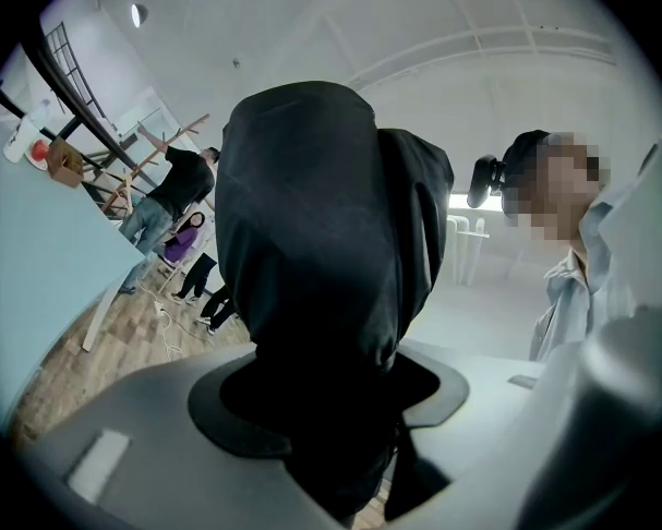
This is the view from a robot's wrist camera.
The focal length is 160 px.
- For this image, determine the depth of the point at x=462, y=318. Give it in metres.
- 2.01 m
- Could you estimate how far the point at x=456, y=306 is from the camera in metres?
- 2.16 m
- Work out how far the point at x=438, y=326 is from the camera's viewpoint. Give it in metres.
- 2.07 m
